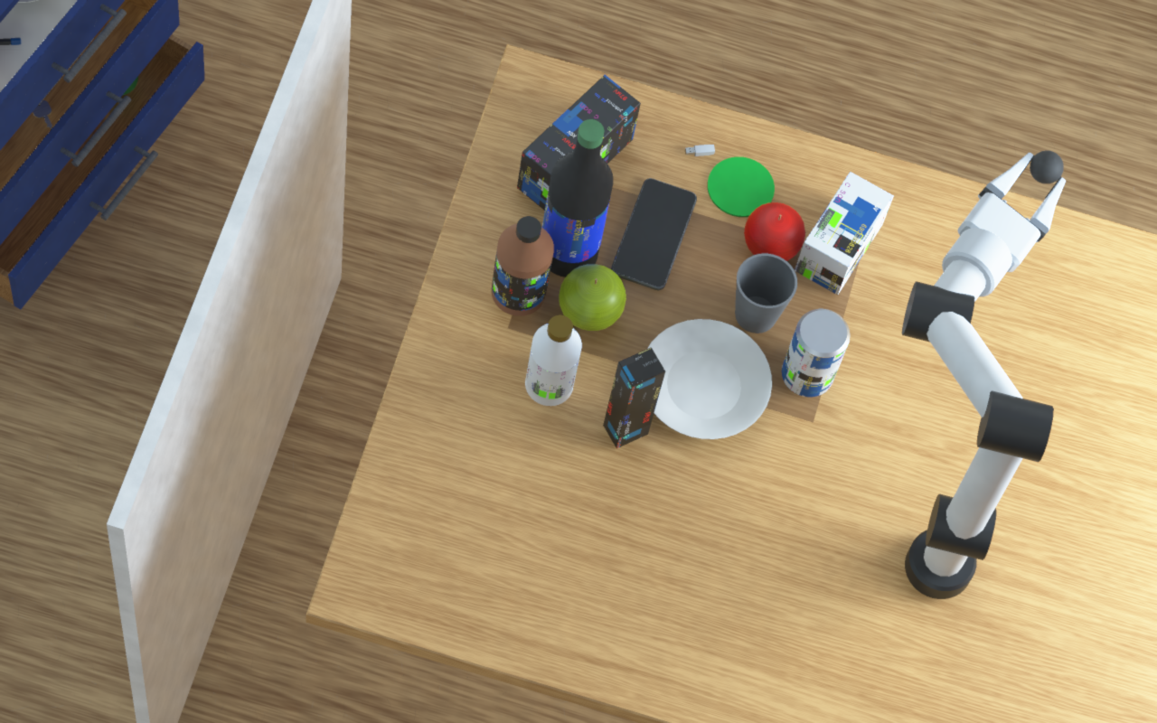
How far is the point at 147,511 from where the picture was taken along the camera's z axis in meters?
3.348

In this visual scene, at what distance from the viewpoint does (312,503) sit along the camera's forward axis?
4.278m

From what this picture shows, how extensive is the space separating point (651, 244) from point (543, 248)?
0.211 m

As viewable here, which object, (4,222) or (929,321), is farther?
(4,222)

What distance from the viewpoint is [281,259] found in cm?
379.5

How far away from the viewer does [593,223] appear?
135.46 inches

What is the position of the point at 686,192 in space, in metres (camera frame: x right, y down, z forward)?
(0.138, -0.216, 3.618)

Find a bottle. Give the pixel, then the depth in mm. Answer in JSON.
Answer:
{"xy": [553, 361], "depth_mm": 3374}

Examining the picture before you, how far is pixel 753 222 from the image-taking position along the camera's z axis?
3550 millimetres

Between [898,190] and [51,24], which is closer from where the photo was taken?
[898,190]

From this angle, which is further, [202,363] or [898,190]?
[898,190]

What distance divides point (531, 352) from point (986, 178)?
1466mm

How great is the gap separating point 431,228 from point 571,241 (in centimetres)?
105.6

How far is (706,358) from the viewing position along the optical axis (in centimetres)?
352.2

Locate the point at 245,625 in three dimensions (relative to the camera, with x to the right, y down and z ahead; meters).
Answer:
(-0.493, 0.392, 4.183)

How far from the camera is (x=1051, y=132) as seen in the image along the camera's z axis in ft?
15.381

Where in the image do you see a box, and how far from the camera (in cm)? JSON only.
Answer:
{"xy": [634, 398], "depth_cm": 333.6}

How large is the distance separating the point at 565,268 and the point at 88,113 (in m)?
0.981

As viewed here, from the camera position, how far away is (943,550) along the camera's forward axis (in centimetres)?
333.1
